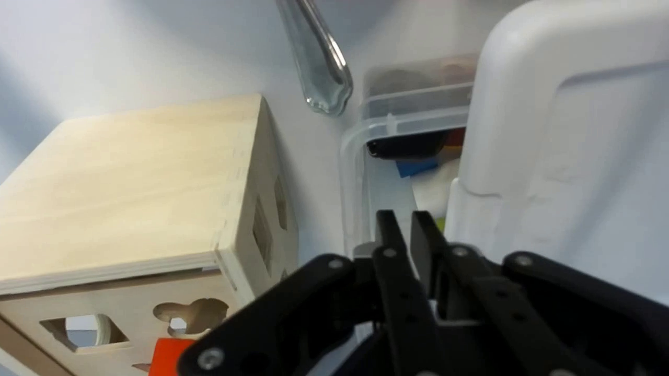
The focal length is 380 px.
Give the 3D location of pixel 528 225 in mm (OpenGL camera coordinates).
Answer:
(95, -17, -191)

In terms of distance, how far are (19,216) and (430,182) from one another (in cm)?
26.4

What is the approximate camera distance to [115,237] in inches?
6.72

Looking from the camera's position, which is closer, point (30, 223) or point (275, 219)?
point (30, 223)

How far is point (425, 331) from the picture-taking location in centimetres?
8.4

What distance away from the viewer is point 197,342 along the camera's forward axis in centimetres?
8.9

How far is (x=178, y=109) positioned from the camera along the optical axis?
0.878 ft

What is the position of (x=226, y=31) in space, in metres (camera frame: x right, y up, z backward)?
(-0.070, 0.102, -0.243)

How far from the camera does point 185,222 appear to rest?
173 mm

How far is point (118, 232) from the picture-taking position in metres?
0.174

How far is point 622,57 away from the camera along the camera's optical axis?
13.6cm

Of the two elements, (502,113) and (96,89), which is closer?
(502,113)

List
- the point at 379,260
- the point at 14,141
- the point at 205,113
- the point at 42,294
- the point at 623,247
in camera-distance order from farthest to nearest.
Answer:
the point at 14,141, the point at 205,113, the point at 623,247, the point at 42,294, the point at 379,260

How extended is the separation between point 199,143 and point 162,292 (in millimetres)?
88

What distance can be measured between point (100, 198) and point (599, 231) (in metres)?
0.257

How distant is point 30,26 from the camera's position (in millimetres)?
235

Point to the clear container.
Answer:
(355,192)

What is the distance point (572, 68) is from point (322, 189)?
0.224 meters
